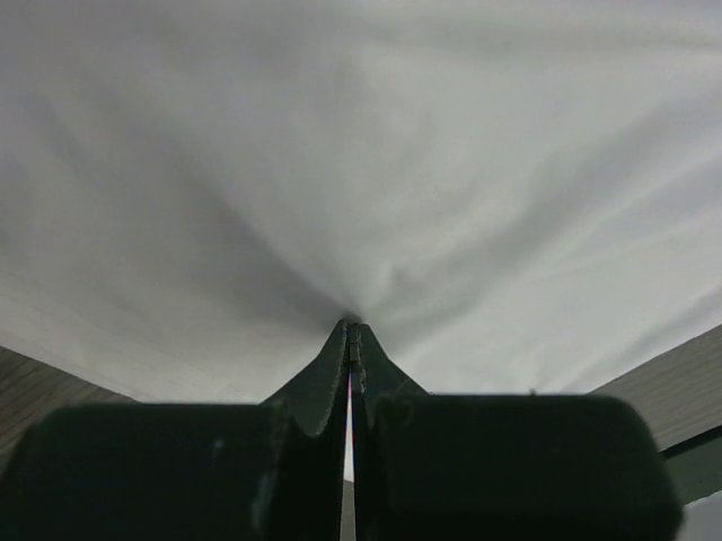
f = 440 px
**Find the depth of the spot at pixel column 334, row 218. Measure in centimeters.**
12.2

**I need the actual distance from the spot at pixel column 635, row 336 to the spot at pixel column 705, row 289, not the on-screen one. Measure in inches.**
1.3

